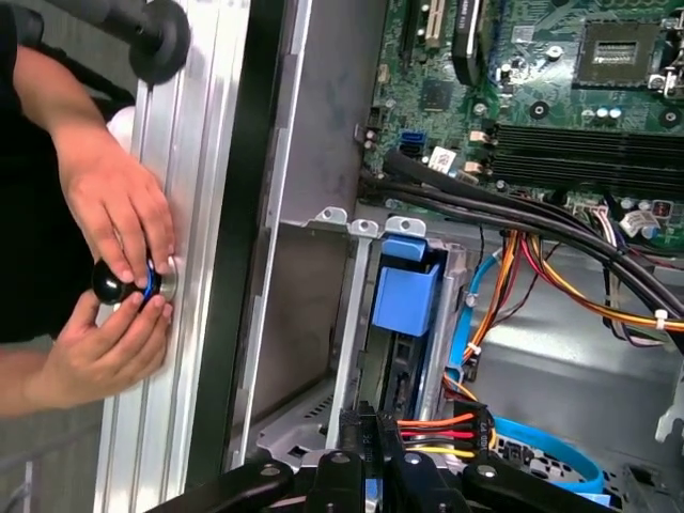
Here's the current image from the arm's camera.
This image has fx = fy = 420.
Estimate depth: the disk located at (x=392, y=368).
185 mm
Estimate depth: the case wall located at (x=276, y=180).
190 mm
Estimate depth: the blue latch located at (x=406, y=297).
178 mm
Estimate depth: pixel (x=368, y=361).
189 mm
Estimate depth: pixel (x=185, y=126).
423 mm
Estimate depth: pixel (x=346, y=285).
352 mm
